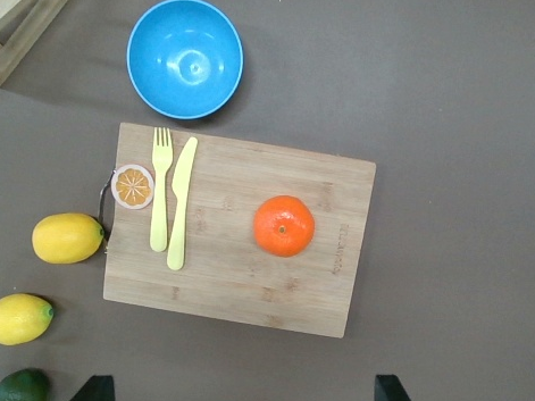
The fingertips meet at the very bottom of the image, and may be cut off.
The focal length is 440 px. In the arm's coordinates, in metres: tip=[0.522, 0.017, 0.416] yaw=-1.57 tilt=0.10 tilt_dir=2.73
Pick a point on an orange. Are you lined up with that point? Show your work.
Orange: pixel (284, 225)
Where the gripper would land: (277, 216)
Gap right in the picture ≈ 0.008 m
Gap up in the picture ≈ -0.010 m
Picture right, in the arm's axes = (cos(yaw), sin(yaw)) = (cos(-1.57), sin(-1.57)) = (0.001, -1.000)
Picture up, in the arm's axes = (-sin(yaw), cos(yaw)) = (1.000, 0.001)
Move = gap right × picture right + gap up × picture up = 0.008 × (0.001, -1.000) + (-0.010) × (1.000, 0.001) = (-0.010, -0.008) m
Goal = tip + move = (0.522, 0.017) + (-0.010, -0.008) = (0.512, 0.009) m
Distance to move = √((-0.010)² + (-0.008)²) = 0.013 m
Lined up (within 0.02 m)? 0.013 < 0.02, so yes
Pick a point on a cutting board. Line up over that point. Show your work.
Cutting board: pixel (231, 281)
Where the gripper would land: (277, 216)
Gap right in the picture ≈ -0.064 m
Gap up in the picture ≈ -0.096 m
Picture right, in the arm's axes = (cos(yaw), sin(yaw)) = (cos(-1.57), sin(-1.57)) = (0.001, -1.000)
Picture up, in the arm's axes = (-sin(yaw), cos(yaw)) = (1.000, 0.001)
Move = gap right × picture right + gap up × picture up = -0.064 × (0.001, -1.000) + (-0.096) × (1.000, 0.001) = (-0.096, 0.064) m
Goal = tip + move = (0.522, 0.017) + (-0.096, 0.064) = (0.426, 0.081) m
Distance to move = √((-0.096)² + 0.064²) = 0.115 m
Lined up before moving (within 0.02 m)? 0.115 ≥ 0.02, so no
